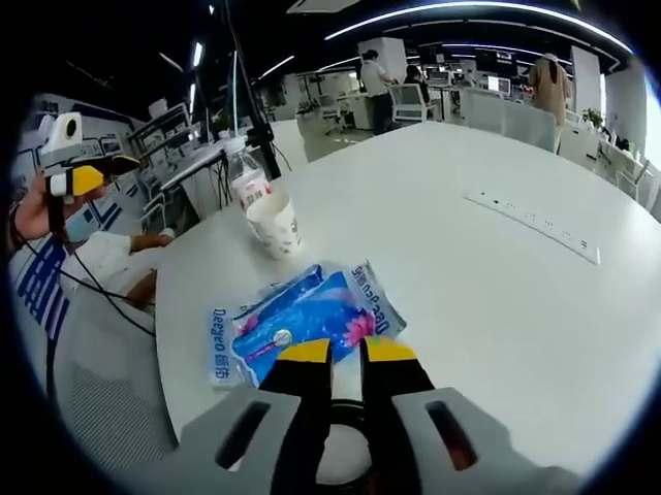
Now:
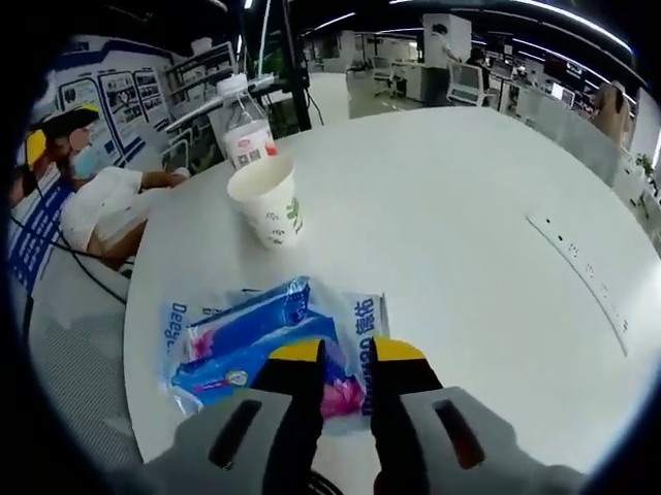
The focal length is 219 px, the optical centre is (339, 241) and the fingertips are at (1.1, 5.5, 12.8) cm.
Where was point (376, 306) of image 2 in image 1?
[365, 270]
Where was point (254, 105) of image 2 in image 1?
[250, 158]
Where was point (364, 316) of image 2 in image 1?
[359, 276]
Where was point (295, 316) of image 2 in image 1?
[315, 284]
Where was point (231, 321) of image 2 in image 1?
[269, 304]
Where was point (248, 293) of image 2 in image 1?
[275, 286]
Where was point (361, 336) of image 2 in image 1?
[362, 285]
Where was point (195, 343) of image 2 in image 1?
[241, 328]
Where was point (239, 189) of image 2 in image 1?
[257, 214]
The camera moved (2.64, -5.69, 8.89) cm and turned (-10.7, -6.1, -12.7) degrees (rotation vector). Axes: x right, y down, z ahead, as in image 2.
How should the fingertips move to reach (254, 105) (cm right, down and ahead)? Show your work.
In image 1: (250, 158)
Lens distortion: too large to triangulate
Depth ≈ 19.0 cm
Right of the camera ≈ -9.2 cm
Down from the camera ≈ -14.7 cm
Offset = (right, down, depth) − fingertips = (-9.2, -14.7, 19.0) − (1.1, 5.5, 12.8) = (-10.3, -20.2, 6.2) cm
Between the fingers? no
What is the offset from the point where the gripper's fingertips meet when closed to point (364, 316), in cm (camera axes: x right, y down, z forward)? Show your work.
In image 1: (359, 276)
Lens distortion: small
With the camera's turn undone = (359, 276) rotated by (10.7, 6.1, 12.7) degrees = (379, 241)
Parallax in y = 241 − 316 = -75 px
Pixels from centre = 241 − 241 = 0 px
Depth = (focal length × move down − pixels from centre × move ahead) / parallax = (219 × (-5.69) − 0 × 8.89) / (-75) = (-1246.11 − 0) / (-75) = -1246.11 / (-75) = 16.6 cm
Right of the camera ≈ 1.9 cm
Down from the camera ≈ 6.0 cm
Offset = (right, down, depth) − fingertips = (1.9, 6.0, 16.6) − (1.1, 5.5, 12.8) = (0.8, 0.5, 3.8) cm
Between the fingers? no
